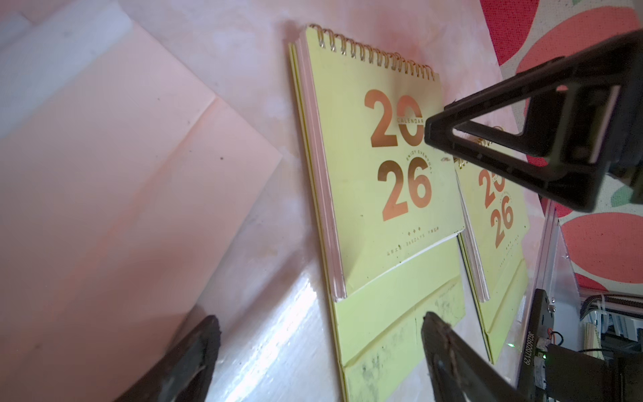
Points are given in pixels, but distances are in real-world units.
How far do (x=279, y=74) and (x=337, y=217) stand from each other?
80 mm

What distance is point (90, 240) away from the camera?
0.255 feet

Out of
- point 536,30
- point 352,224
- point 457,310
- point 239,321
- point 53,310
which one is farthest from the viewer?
point 536,30

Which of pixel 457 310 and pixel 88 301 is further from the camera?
pixel 457 310

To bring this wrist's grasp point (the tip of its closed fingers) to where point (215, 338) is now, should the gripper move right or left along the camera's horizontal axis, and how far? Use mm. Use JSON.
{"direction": "left", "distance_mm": 41}

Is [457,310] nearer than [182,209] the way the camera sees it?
No

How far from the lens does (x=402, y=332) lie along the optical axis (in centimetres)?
16.6

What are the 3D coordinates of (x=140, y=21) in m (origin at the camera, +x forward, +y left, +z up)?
(0.090, 0.071, 0.065)

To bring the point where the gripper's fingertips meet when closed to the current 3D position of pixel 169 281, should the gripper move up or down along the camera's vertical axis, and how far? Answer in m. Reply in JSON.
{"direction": "up", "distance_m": 0.019}

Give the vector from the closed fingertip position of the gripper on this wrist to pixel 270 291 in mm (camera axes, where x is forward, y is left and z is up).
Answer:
(17, 24, 6)

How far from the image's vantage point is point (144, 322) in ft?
0.277

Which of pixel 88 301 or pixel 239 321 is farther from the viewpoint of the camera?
pixel 239 321

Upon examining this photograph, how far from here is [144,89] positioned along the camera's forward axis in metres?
0.089

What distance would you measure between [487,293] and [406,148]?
17.1 centimetres

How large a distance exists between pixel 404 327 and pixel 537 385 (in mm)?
289

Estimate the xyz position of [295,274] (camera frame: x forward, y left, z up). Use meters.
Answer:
(0.121, 0.012, -0.039)

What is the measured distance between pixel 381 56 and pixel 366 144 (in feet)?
0.209

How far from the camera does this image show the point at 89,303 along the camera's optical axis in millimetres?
77

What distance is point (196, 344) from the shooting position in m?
0.078

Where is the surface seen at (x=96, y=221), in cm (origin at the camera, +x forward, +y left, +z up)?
(7.9, 7.8, -0.8)

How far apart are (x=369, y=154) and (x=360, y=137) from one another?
0.012 metres

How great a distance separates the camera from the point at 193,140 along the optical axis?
0.320ft

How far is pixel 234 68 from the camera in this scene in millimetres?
110

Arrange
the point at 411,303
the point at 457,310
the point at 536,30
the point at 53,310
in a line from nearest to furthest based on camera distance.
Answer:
the point at 53,310, the point at 411,303, the point at 457,310, the point at 536,30

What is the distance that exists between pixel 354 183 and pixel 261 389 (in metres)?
0.108

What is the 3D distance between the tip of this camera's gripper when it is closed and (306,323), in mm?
31

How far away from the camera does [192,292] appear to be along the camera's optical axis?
94 millimetres
